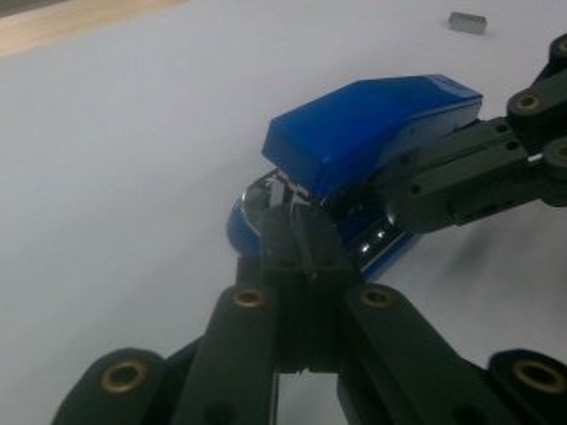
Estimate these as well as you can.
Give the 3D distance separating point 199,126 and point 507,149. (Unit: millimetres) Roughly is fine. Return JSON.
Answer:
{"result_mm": 136}
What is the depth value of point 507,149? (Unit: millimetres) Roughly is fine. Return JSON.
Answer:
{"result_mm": 108}
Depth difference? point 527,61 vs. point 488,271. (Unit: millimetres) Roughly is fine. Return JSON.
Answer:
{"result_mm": 112}
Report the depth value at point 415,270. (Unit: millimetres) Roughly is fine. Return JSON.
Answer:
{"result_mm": 152}
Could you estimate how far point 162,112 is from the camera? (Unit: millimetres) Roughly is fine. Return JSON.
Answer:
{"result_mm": 196}
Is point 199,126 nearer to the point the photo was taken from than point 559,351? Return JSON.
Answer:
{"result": false}
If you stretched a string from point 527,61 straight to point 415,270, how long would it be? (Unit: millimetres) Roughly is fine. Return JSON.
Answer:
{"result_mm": 202}
